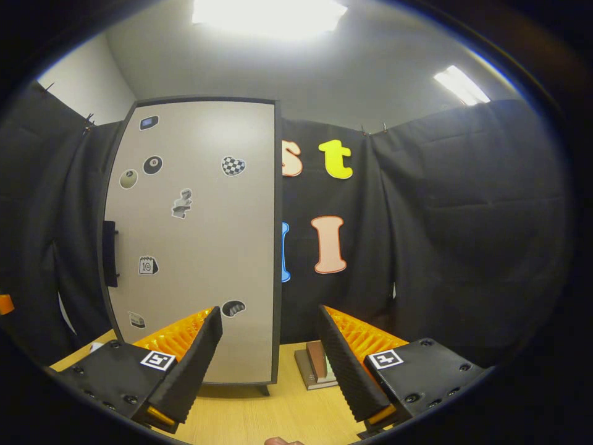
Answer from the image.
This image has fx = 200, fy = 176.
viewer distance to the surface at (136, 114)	29.3 centimetres
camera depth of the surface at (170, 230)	31.1 centimetres
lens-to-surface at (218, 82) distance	120.2 centimetres
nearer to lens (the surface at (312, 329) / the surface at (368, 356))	The surface at (368, 356)
